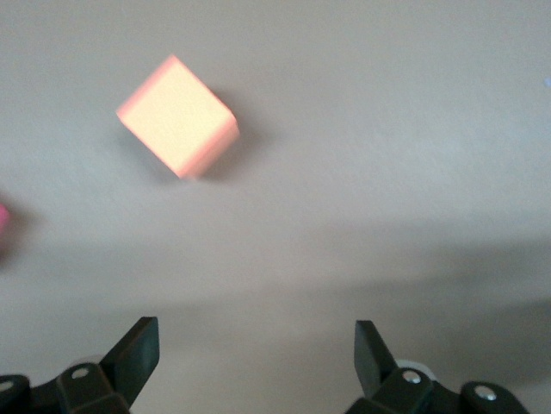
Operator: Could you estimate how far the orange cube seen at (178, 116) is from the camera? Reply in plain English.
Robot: From where the picture was taken, the orange cube seen at (178, 116) is about 23.9cm away.
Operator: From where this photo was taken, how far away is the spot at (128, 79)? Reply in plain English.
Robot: From the lens, the spot at (128, 79) is about 29.5cm away.
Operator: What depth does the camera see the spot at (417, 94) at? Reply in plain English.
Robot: The range from the camera to the spot at (417, 94) is 30.8cm.
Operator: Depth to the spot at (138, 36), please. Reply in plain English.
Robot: The distance from the camera to the spot at (138, 36) is 29.4cm.
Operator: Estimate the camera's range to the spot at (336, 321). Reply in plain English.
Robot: The distance between the lens and the spot at (336, 321) is 31.2cm.
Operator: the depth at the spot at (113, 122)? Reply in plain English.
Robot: As far as I can tell, the spot at (113, 122) is 29.6cm from the camera.
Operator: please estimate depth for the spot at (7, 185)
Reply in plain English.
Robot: The distance from the camera to the spot at (7, 185) is 29.3cm.
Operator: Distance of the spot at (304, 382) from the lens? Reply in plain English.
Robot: The distance from the camera to the spot at (304, 382) comes out to 31.3cm.
